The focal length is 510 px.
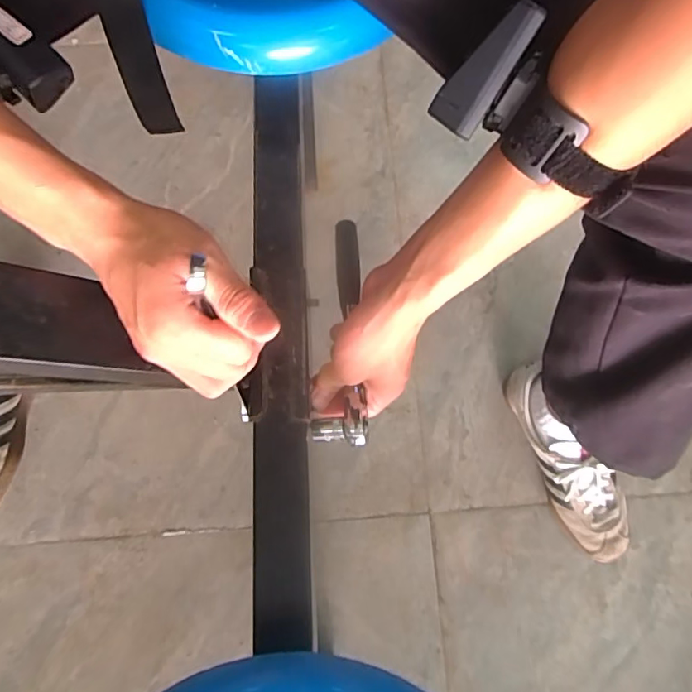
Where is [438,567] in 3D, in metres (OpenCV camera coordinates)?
(0.125, 0.299, 0.692)

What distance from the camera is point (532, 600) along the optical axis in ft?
2.26

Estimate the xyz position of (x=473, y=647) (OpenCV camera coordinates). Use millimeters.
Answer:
(169, 399, 676)

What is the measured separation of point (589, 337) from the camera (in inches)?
17.91

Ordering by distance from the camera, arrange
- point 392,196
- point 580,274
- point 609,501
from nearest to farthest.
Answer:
1. point 580,274
2. point 609,501
3. point 392,196

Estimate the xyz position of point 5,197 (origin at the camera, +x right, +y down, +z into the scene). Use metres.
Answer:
(-0.182, -0.080, 0.274)

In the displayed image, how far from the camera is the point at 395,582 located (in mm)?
692

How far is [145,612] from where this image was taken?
67.0 centimetres

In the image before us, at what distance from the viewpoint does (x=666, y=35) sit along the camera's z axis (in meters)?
0.21

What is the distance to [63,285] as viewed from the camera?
1.067 ft

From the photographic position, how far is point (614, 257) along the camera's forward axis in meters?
0.35

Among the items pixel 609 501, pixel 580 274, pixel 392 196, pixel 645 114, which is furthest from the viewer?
pixel 392 196

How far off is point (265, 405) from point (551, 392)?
1.227ft

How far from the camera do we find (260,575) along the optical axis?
0.35 m

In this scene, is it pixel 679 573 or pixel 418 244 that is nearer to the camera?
pixel 418 244

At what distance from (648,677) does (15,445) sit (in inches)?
34.44

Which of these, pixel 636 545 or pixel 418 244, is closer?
pixel 418 244

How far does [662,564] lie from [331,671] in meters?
0.61

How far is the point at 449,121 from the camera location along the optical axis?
0.946 feet

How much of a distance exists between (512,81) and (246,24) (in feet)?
0.71

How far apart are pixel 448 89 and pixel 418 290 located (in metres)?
0.12

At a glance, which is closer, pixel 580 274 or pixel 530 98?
pixel 530 98

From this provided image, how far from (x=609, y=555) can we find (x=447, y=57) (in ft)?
2.09
